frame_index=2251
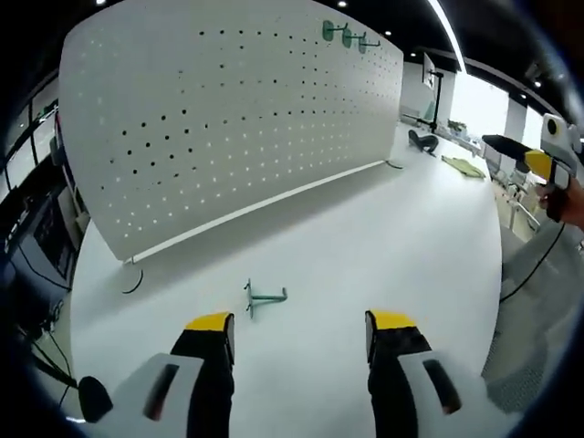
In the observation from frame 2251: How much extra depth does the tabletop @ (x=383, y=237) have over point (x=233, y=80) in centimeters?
9.1

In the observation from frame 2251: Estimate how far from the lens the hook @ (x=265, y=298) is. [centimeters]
19.1

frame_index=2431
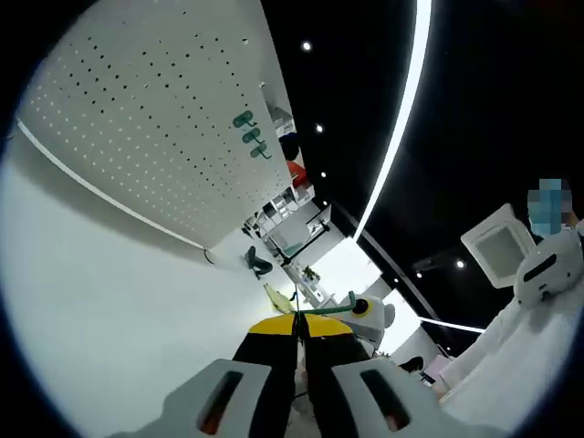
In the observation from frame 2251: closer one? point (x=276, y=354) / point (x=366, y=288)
point (x=276, y=354)

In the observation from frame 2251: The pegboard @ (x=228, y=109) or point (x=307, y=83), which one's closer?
pegboard @ (x=228, y=109)

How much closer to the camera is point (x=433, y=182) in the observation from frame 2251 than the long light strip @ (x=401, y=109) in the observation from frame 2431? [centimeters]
100.5

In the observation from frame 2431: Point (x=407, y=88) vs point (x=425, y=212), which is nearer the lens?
point (x=407, y=88)

